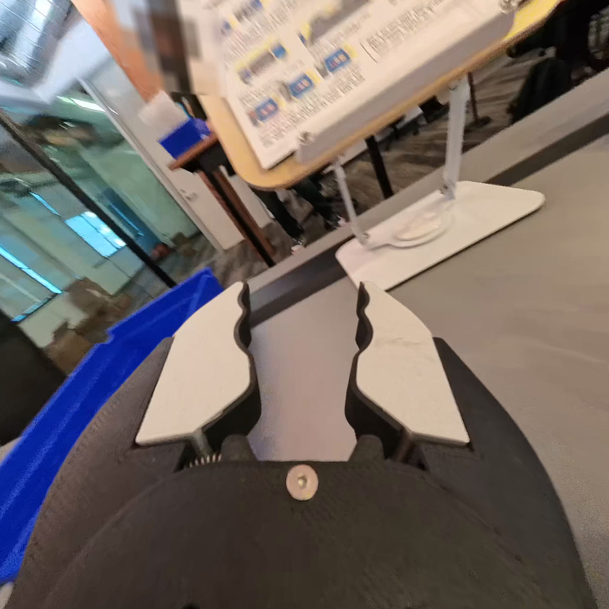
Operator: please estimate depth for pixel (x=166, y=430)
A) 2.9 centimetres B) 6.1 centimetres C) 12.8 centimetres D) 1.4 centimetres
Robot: B) 6.1 centimetres
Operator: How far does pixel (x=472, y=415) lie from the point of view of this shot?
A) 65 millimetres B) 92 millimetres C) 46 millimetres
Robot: A) 65 millimetres
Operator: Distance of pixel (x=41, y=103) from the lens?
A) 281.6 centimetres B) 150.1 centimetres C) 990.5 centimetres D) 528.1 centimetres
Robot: A) 281.6 centimetres
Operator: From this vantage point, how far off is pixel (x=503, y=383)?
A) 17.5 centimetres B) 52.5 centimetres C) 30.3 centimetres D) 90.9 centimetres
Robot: A) 17.5 centimetres
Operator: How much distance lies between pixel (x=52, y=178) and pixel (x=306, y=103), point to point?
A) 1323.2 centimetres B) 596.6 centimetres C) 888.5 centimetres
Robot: B) 596.6 centimetres
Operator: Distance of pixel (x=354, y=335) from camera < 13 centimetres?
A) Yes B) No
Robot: B) No
